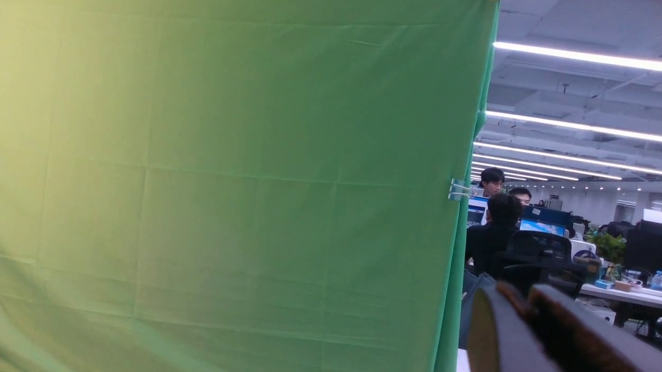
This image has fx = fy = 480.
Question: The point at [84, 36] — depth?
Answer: Approx. 788 mm.

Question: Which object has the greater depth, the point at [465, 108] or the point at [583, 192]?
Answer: The point at [583, 192].

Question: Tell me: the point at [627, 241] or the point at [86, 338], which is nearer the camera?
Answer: The point at [86, 338].

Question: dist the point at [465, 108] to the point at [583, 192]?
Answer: Approx. 6405 mm.

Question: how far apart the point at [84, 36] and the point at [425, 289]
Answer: Approx. 675 mm.

